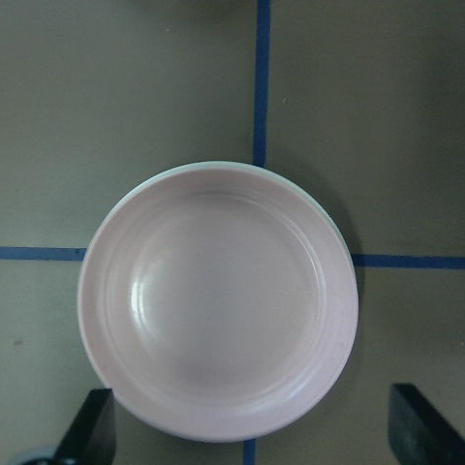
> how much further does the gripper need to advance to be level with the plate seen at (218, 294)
0.208 meters
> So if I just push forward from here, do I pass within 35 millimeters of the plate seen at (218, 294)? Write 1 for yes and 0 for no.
1
